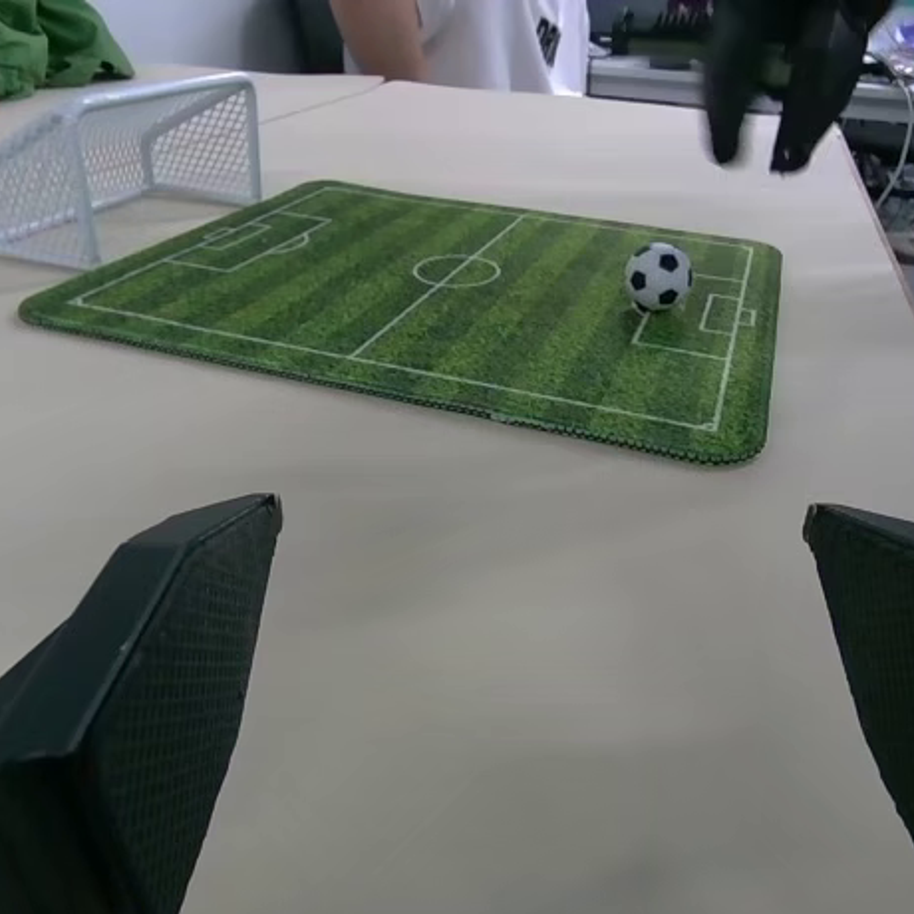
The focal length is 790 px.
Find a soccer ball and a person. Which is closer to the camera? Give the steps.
Soccer ball: pixel (660, 275), depth ≈ 25.5 cm
Person: pixel (454, 40), depth ≈ 101.7 cm
Depths: 25.5 < 101.7
Closer to the camera: soccer ball
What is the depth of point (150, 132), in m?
0.355
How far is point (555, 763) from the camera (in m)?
0.118
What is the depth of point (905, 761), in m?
0.079
